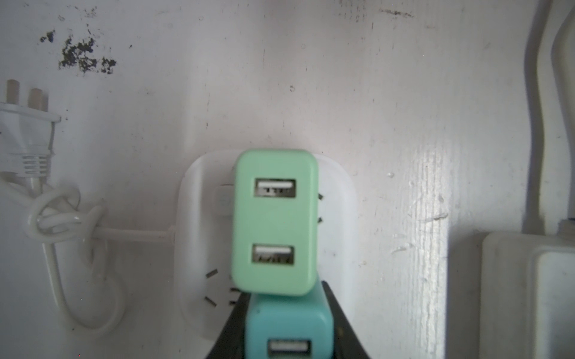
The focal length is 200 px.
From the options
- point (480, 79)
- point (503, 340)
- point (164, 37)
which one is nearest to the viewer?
point (503, 340)

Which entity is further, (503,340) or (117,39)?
(117,39)

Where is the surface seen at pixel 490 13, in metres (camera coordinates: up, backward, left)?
(0.096, -0.128, -0.130)

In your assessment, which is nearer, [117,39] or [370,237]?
[370,237]

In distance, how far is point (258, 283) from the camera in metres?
0.06

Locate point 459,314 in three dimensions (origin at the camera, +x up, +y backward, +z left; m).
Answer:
(-0.081, -0.124, -0.107)

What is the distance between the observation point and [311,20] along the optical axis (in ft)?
0.45

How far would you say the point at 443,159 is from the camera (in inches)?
5.05

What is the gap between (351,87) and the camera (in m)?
0.14

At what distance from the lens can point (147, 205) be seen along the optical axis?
0.14 m

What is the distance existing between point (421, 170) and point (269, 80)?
115 mm

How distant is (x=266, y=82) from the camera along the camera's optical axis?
5.51 inches

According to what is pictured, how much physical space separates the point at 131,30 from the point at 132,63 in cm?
2.4

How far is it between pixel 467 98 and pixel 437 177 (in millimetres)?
50

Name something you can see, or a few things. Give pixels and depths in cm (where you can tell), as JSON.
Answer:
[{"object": "teal charger", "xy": [289, 332], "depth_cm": 6.2}, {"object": "green charger", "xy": [275, 222]}]

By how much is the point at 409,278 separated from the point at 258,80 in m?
0.16

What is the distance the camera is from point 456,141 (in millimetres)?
128

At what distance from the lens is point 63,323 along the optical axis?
148 millimetres
